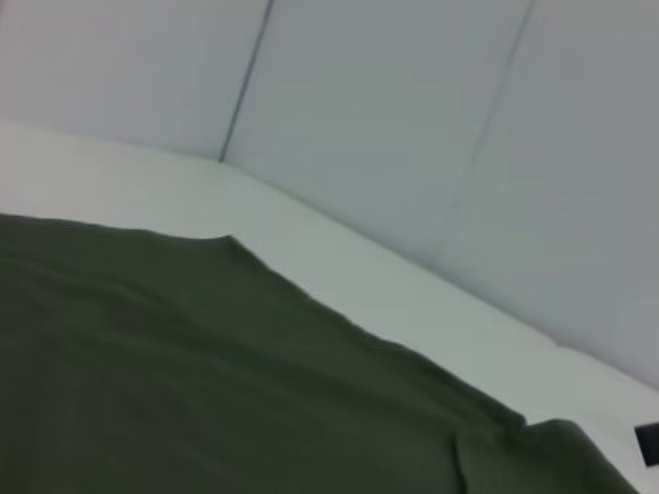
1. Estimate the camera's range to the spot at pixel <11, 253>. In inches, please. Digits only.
25.4
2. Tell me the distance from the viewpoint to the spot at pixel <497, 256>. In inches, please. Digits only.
42.2
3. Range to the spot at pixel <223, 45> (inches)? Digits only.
50.0
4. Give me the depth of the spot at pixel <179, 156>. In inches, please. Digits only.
49.3
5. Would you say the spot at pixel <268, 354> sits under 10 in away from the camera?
Nope
